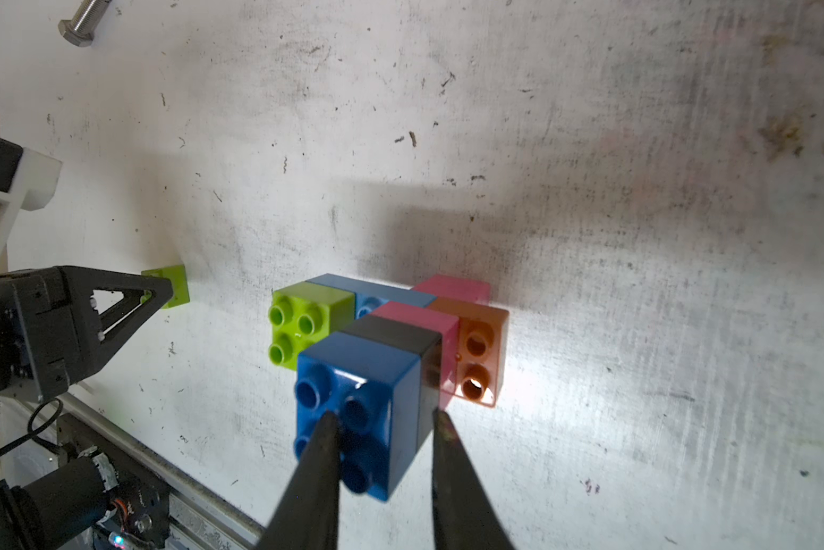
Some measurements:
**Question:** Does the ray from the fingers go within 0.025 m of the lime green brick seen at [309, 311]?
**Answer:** Nope

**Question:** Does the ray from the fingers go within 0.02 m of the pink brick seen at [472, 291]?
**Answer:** Nope

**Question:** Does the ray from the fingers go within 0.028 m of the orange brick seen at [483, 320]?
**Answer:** Nope

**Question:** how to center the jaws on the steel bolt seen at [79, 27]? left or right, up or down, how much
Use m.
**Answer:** Left by 0.293 m, up by 0.098 m

